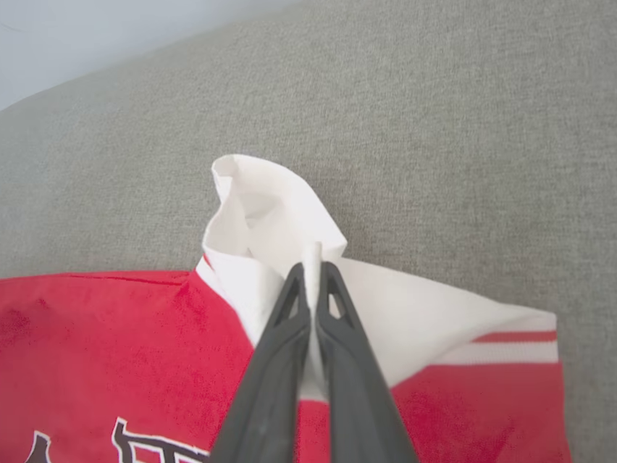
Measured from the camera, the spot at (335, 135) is 0.199 m away.
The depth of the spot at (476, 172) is 0.157 m.
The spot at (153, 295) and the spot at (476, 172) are 0.182 m apart.
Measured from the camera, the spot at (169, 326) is 0.195 m away.
